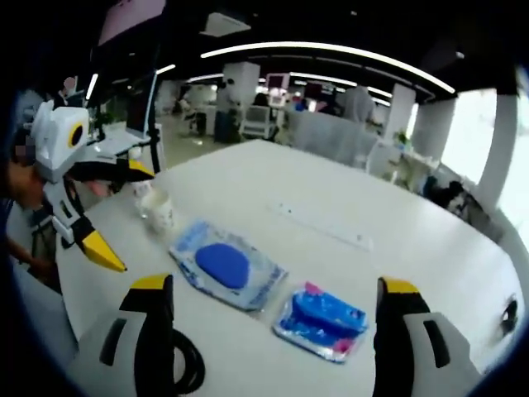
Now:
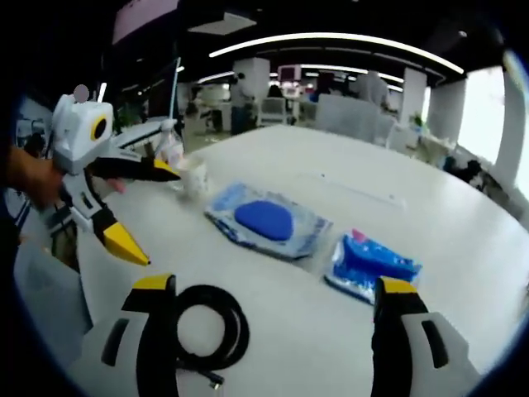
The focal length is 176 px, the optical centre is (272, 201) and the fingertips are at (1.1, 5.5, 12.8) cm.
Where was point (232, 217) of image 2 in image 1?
[193, 260]
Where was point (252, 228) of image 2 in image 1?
[211, 274]
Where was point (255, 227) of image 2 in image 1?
[213, 273]
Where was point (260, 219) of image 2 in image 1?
[219, 265]
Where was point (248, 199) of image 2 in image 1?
[209, 241]
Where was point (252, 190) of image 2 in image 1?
[214, 230]
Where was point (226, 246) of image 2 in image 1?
[187, 289]
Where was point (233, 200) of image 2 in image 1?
[195, 241]
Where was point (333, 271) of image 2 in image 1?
[281, 325]
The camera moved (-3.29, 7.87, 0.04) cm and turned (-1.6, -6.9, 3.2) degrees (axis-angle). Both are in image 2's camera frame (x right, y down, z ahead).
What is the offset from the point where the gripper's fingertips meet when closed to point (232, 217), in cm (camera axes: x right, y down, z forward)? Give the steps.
In image 1: (193, 260)
Lens distortion: too large to triangulate
Depth ≈ 30.3 cm
Right of the camera ≈ -7.0 cm
Down from the camera ≈ 3.0 cm
From the fingertips = (right, down, depth) − fingertips = (-7.0, 3.0, 30.3) − (1.1, 5.5, 12.8) = (-8.1, -2.5, 17.5) cm
Between the fingers? no
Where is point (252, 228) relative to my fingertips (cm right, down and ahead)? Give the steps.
In image 1: (211, 274)
Lens distortion: too large to triangulate
Depth ≈ 28.2 cm
Right of the camera ≈ -3.2 cm
Down from the camera ≈ 4.5 cm
From the fingertips = (right, down, depth) − fingertips = (-3.2, 4.5, 28.2) − (1.1, 5.5, 12.8) = (-4.3, -1.0, 15.4) cm
Between the fingers? no
